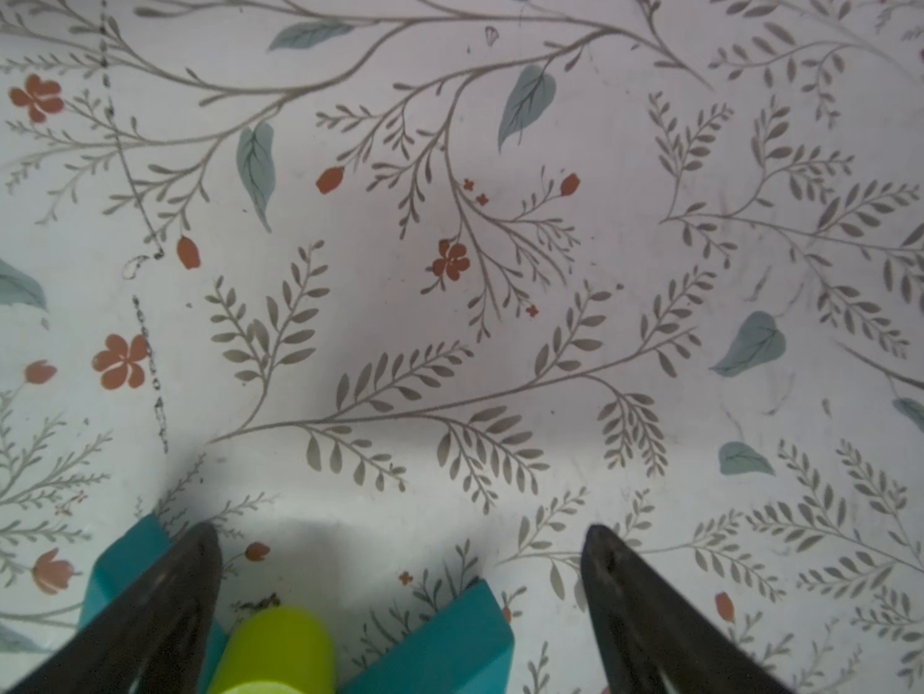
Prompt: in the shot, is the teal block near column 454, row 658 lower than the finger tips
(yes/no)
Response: yes

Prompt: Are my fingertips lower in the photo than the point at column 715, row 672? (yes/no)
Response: no

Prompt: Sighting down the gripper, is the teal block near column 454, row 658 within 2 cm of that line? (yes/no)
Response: no

